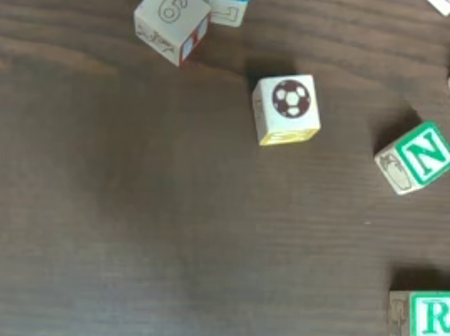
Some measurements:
Measured horizontally, which is nearer the left border of the photo: the wooden block near x=414, y=161 or the cube near x=173, y=17? the cube
Would the cube near x=173, y=17 have to move rightward in the image to sit directly above or below the wooden block near x=414, y=161? yes
